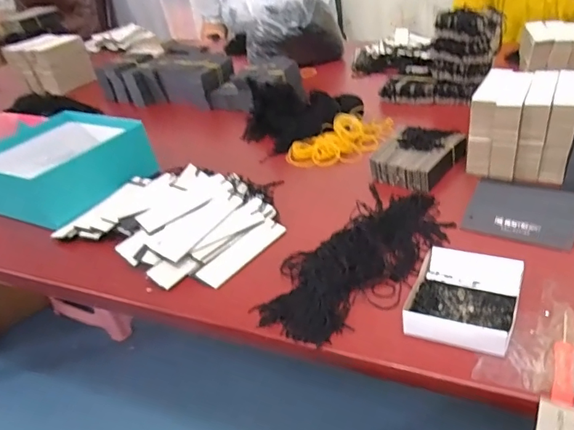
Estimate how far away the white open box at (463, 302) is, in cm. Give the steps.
Opposite edges: (409, 292), (516, 315)
Actual size ~ 10.9 cm
Size in pixels = sqrt((516 - 409)**2 + (315 - 292)**2) = 109 px
Focal length ~ 460 px
Depth = focal length * actual size / size in pixels = 460 * 10.9 / 109 = 46.0 cm
